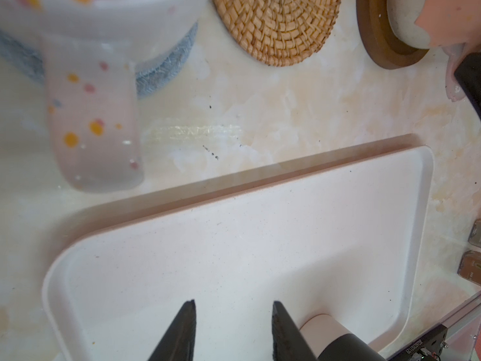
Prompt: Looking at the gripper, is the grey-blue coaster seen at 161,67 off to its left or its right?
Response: My answer: left.

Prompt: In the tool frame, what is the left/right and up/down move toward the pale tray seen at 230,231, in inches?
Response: Shift 0.1 inches left and 0.8 inches down.

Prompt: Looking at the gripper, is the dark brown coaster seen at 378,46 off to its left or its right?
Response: My answer: right.

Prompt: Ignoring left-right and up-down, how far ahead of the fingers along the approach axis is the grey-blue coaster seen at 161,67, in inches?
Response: That'd be 3.1 inches.

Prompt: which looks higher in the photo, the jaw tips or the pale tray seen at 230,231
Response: In the photo, the pale tray seen at 230,231 appears higher than the jaw tips.

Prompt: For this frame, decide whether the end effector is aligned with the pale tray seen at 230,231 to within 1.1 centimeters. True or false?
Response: False.

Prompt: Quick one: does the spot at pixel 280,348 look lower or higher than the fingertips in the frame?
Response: The spot at pixel 280,348 is lower in the frame.

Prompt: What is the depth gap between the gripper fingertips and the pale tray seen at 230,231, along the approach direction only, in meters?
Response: Approx. 0.079 meters.

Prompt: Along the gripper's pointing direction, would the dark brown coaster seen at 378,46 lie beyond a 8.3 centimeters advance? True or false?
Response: True.

